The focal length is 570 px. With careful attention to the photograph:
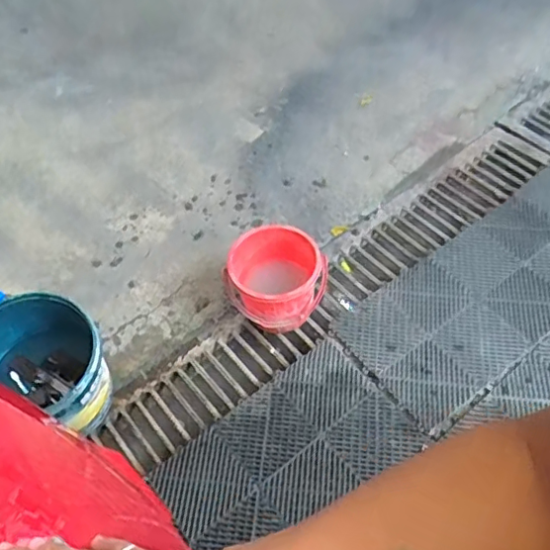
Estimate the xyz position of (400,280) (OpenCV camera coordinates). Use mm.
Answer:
(376, 16, 1700)

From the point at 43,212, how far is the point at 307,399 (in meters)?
1.119

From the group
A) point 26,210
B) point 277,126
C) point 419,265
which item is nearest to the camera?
point 419,265

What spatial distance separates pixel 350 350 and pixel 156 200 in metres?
0.887

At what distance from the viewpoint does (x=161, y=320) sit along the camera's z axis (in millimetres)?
1668

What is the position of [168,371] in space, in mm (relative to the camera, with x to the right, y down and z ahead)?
(-299, 271, 1588)

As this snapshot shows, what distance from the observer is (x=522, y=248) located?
1751 mm

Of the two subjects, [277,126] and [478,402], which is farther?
[277,126]

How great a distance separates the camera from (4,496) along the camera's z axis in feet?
1.560

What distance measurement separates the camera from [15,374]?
4.626 feet

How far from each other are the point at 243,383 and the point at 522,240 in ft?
3.190

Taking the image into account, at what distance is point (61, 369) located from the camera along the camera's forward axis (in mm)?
1434

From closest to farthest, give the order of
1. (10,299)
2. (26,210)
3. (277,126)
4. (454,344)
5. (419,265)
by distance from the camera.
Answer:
(10,299) → (454,344) → (419,265) → (26,210) → (277,126)

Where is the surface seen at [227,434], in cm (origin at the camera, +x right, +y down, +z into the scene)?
(-12.3, 41.0, 145.1)

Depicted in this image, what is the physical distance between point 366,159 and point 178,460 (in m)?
1.228

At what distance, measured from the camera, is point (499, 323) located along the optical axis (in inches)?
62.50

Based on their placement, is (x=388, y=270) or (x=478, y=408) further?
(x=388, y=270)

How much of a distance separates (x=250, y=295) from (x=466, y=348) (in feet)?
2.003

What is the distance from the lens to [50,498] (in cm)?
49.8

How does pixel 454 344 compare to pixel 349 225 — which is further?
pixel 349 225

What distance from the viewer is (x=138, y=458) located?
1.472 metres

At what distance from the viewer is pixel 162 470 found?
1.391m

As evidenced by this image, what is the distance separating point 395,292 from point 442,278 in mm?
148
